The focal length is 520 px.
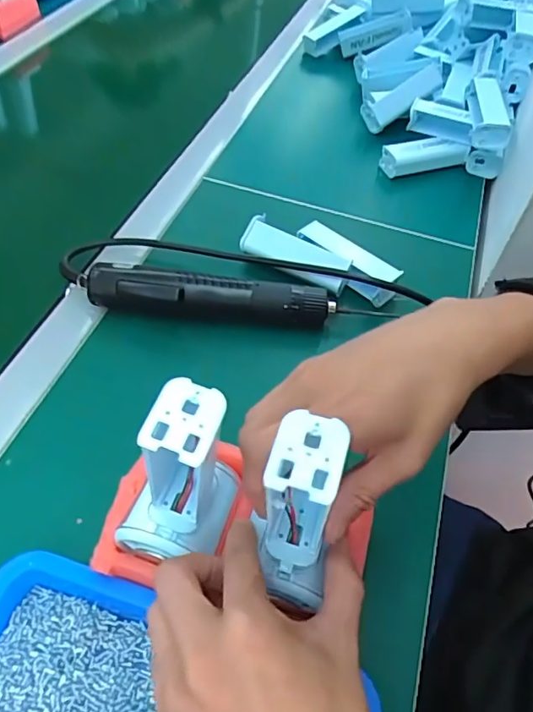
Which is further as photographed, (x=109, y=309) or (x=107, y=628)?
(x=109, y=309)

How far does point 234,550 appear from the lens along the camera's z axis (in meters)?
0.245

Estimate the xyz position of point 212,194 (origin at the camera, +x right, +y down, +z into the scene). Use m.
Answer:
(-0.062, -0.184, 0.598)

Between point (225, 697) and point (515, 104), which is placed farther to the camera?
point (515, 104)

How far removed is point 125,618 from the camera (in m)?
0.296

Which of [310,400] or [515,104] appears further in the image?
[515,104]

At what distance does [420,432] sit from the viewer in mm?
237

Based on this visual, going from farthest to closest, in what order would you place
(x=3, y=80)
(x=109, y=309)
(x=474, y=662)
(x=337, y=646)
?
(x=3, y=80)
(x=109, y=309)
(x=474, y=662)
(x=337, y=646)

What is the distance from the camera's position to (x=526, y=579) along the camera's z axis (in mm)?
382

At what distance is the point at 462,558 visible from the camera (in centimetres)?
46.3

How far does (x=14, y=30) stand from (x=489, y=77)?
0.740 metres

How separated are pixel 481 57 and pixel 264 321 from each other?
18.87 inches

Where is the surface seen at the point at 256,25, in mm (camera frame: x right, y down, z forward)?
(-28, -914, 1445)

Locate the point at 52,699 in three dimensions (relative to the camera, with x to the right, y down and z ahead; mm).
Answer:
(-111, 178, 271)

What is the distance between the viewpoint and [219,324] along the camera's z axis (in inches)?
17.30

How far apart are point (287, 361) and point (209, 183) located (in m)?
0.248

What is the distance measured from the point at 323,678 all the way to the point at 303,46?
84.1cm

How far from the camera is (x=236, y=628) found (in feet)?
0.656

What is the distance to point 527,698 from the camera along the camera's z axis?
0.306 meters

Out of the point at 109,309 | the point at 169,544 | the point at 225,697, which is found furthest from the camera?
the point at 109,309

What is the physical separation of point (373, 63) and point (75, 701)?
0.750 metres

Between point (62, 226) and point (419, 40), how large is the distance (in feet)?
2.909

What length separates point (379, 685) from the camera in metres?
0.273
